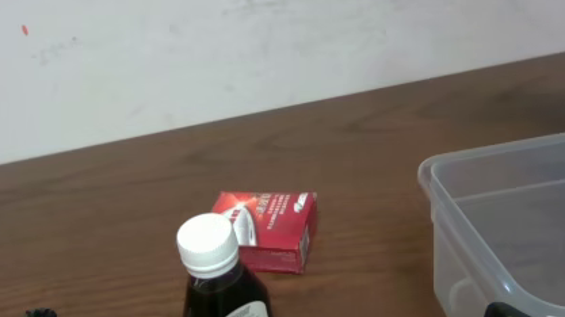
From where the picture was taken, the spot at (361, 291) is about 316 mm away.
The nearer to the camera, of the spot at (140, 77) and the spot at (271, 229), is the spot at (271, 229).
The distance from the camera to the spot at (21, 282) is 369 mm.
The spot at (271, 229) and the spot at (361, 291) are 80 mm apart.
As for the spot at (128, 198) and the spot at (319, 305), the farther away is the spot at (128, 198).
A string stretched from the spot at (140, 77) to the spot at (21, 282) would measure 290 mm.
